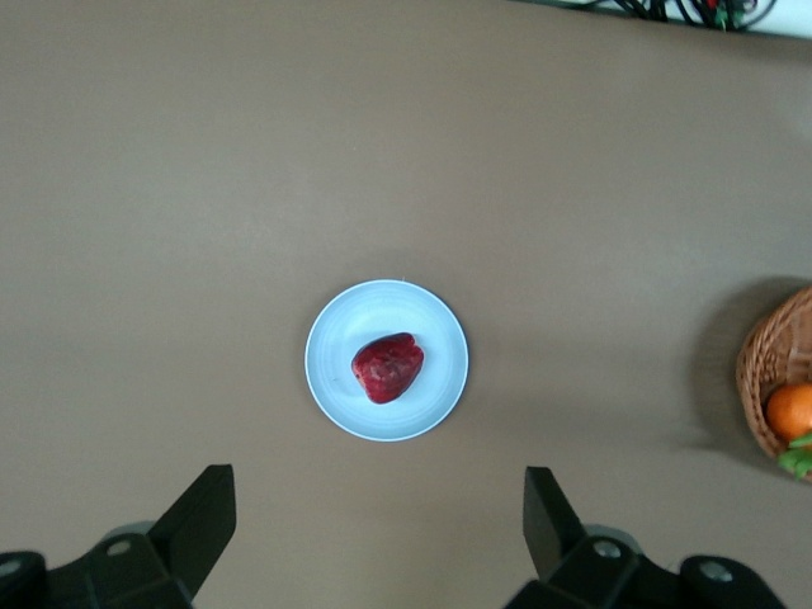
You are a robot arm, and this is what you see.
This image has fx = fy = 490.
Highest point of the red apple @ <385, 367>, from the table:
9.8 cm.
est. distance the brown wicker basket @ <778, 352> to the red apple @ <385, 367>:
46.3 cm.
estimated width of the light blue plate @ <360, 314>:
19.8 cm.
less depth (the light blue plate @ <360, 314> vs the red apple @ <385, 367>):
The red apple.
